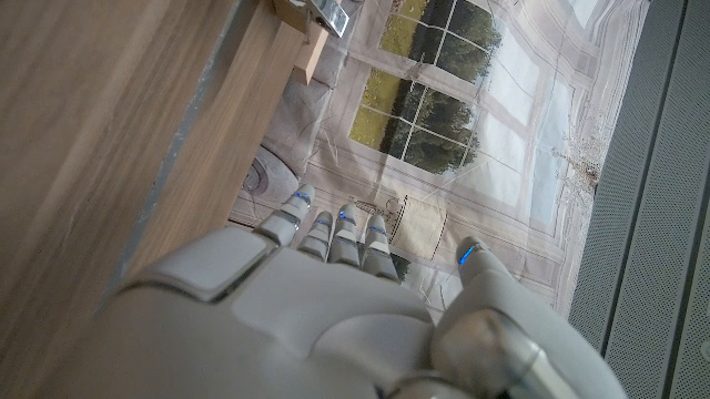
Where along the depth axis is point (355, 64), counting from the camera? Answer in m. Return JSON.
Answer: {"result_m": 0.528}
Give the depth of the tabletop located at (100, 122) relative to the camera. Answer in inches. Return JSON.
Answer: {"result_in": 5.5}
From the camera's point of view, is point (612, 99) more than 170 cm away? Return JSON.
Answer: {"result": false}
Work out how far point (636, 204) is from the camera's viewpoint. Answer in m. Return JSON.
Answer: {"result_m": 1.185}
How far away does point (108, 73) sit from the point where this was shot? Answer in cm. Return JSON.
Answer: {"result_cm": 13.5}
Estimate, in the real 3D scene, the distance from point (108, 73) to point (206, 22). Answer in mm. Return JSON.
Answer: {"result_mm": 93}
